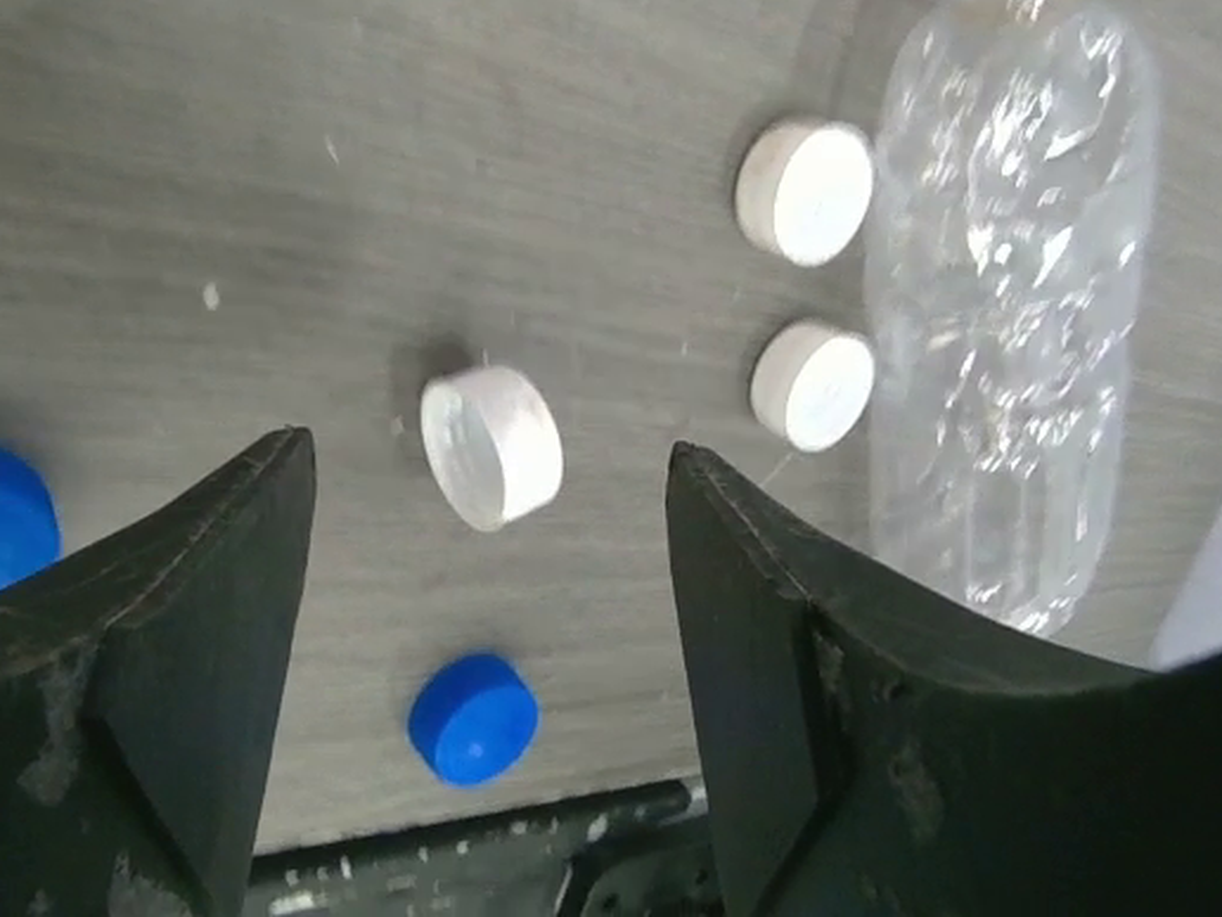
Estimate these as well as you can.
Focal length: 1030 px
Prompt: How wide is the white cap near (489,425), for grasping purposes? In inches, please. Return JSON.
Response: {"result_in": 1.1}

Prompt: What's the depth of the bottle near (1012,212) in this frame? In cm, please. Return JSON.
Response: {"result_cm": 22.1}

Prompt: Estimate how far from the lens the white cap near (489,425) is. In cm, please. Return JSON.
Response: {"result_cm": 19.7}

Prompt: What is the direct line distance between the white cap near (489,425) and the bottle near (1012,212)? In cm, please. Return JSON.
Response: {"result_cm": 12.4}

